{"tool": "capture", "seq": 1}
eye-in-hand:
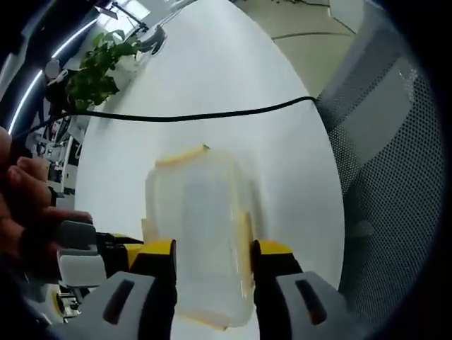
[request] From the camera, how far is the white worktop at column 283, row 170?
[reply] Roughly 0.170 m.
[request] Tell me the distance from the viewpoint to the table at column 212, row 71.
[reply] Roughly 0.259 m.
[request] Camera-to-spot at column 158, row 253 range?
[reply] Roughly 0.083 m.
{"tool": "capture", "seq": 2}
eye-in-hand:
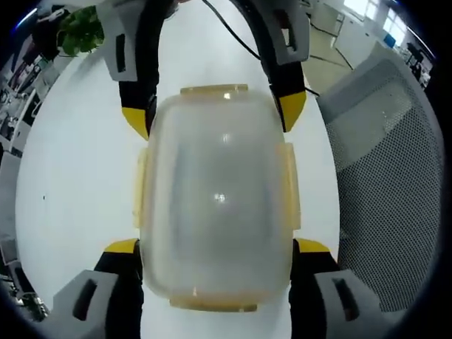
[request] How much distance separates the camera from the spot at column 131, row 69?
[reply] Roughly 0.070 m.
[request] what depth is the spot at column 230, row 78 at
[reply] Roughly 0.226 m.
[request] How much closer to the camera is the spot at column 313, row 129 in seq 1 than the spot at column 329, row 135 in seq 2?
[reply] 0.054 m.
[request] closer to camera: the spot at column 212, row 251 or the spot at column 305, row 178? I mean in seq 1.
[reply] The spot at column 305, row 178.
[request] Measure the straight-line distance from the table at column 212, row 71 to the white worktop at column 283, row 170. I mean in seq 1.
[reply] Roughly 0.241 m.
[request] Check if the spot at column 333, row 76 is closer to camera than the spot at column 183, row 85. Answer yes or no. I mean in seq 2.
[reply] No.
